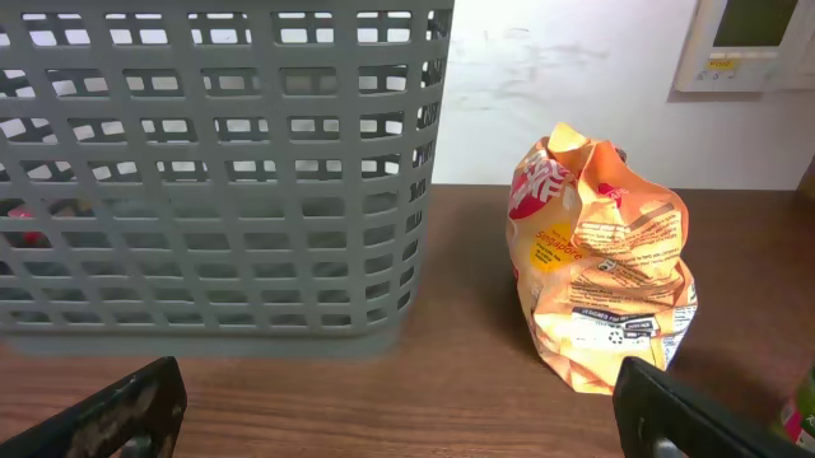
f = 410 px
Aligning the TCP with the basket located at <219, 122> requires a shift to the left.
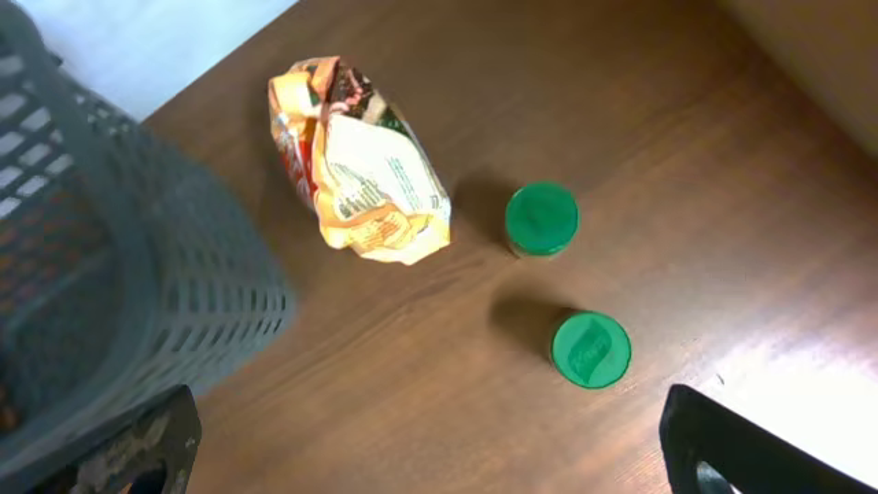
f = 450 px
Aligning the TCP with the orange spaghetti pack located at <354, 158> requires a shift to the left.
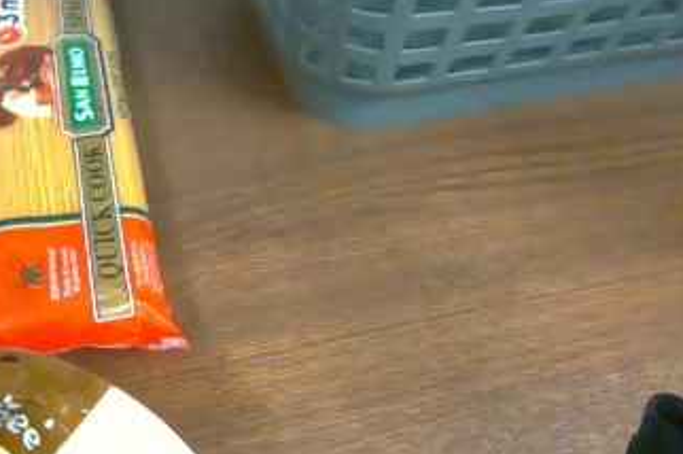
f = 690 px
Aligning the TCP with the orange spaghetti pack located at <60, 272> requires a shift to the left.
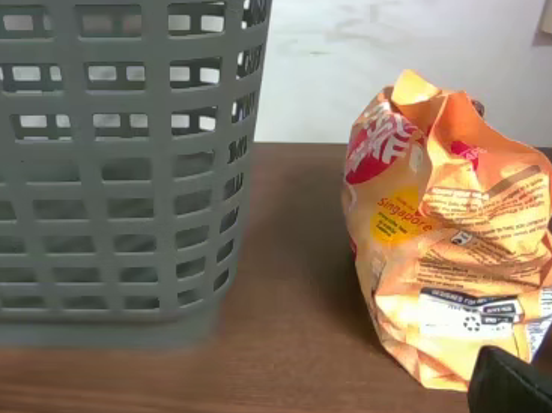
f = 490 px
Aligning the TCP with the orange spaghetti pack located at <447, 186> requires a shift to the right.
